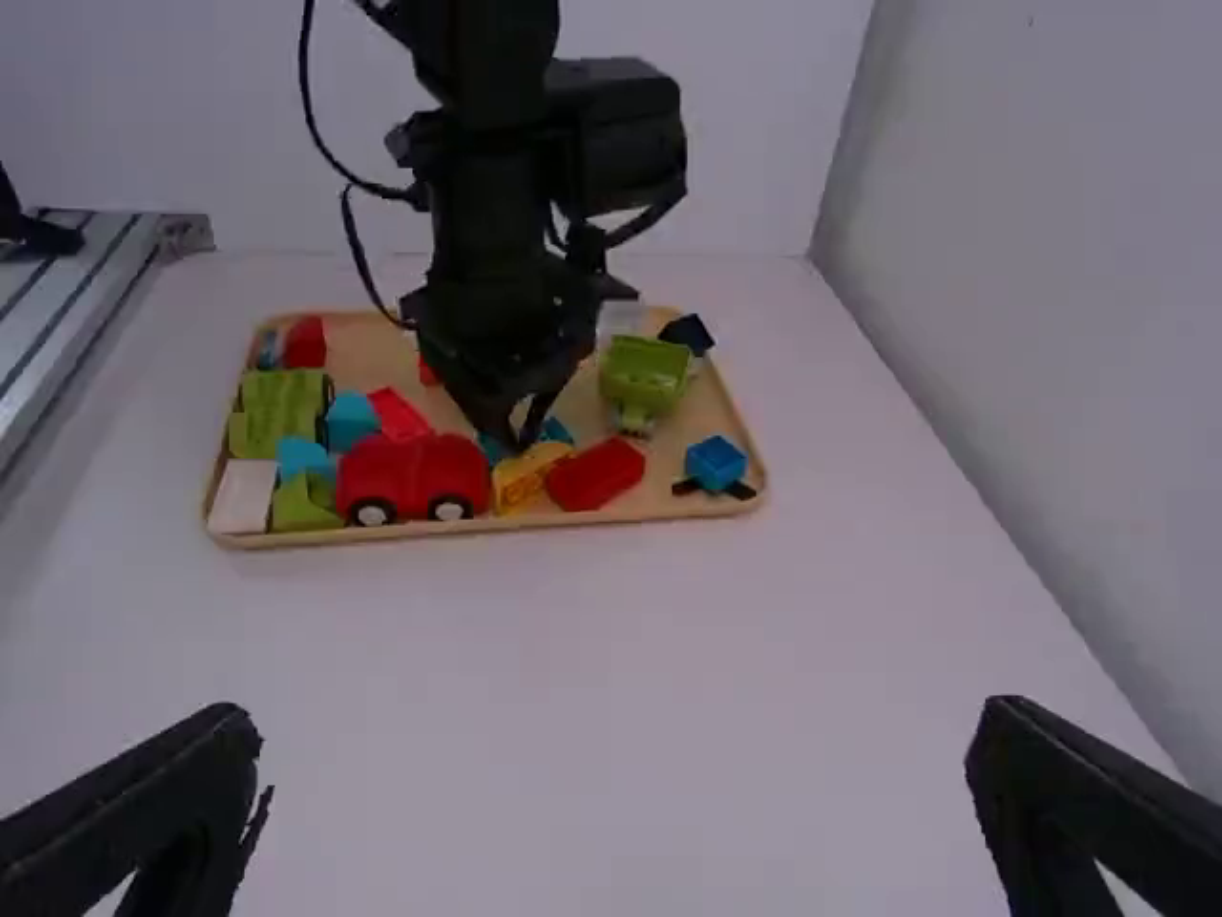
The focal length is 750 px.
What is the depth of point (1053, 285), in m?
0.514
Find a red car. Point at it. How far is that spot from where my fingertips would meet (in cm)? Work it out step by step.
Where the fingertips would meet: pixel (618, 742), depth: about 9.5 cm
Red car: pixel (430, 476), depth: about 47.7 cm
Ahead = object depth - fingertip depth = 47.7 - 9.5 = 38.2 cm
Right of the fingertips: about -11.7 cm
Down from the fingertips: about -2.9 cm
Distance = sqrt(ahead^2 + right^2 + down^2) = sqrt(38.2^2 + (-11.7)^2 + (-2.9)^2) = 40.1 cm
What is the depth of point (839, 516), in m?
0.530
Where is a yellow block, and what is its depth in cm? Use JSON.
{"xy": [520, 476], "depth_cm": 48.6}
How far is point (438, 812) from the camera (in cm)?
35.3
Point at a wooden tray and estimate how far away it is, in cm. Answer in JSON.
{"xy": [371, 354], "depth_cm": 62.1}
